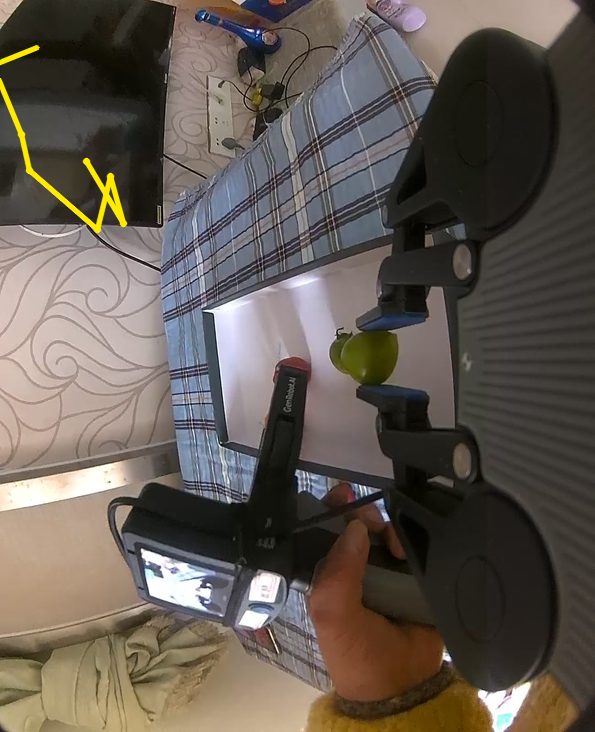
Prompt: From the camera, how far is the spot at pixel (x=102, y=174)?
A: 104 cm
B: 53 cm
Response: B

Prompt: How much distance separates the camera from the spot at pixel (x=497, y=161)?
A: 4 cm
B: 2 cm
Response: A

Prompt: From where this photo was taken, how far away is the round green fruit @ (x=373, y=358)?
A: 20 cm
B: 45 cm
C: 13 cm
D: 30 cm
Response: C

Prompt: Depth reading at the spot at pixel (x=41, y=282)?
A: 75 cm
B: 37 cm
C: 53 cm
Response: C

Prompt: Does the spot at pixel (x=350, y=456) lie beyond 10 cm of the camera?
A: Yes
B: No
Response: A

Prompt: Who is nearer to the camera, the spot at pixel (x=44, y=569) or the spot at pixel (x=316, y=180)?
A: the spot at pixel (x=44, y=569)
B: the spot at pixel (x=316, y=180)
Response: B

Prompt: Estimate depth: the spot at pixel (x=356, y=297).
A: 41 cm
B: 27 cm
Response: B

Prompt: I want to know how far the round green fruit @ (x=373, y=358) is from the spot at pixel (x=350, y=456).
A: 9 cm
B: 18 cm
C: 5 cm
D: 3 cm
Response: B

